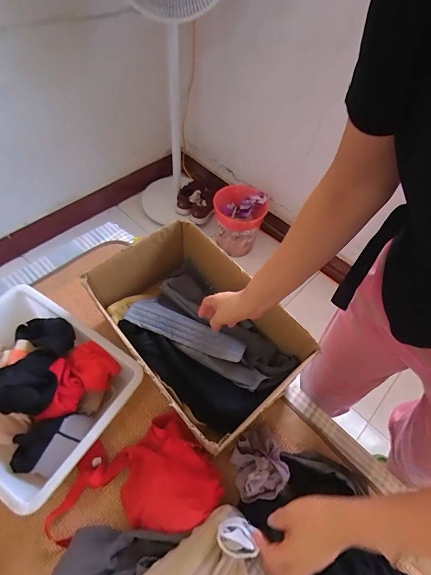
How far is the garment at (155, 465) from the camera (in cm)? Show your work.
Edge pixels: (44, 529), (212, 460)
True size ≈ 32.8 cm
Size in the image = √((212 − 44)² + (529 − 460)²) = 182 px
Focal length ≈ 320 px
Depth = focal length × true size ÷ size in the image = 320 × 32.8 ÷ 182 = 57.7 cm
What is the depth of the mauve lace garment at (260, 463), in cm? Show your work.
Edge pixels: (243, 433), (272, 499)
True size ≈ 13.7 cm
Size in the image = √((272 − 243)² + (499 − 433)²) = 72 px
Depth = focal length × true size ÷ size in the image = 320 × 13.7 ÷ 72 = 60.9 cm
